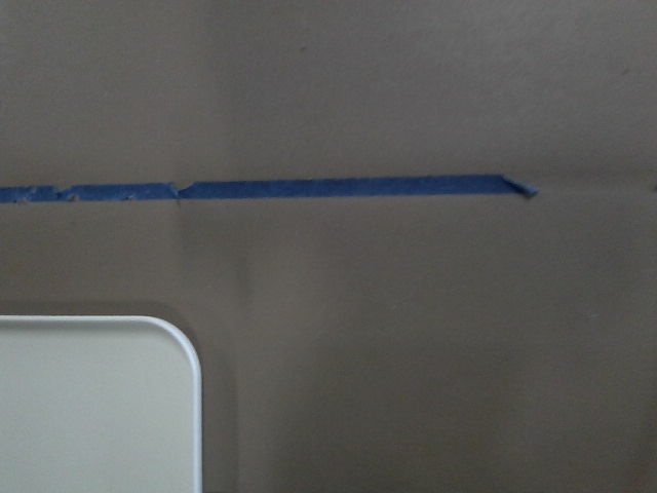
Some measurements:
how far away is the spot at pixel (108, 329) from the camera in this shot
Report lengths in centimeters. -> 27.3 cm, roughly.
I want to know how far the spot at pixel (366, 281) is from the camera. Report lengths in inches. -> Roughly 9.7 in.
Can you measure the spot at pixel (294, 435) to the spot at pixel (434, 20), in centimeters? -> Approximately 22.9 cm.
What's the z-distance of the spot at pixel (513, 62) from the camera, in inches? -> Close to 9.2 in.
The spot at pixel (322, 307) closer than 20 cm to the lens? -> No.
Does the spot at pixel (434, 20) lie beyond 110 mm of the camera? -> Yes.
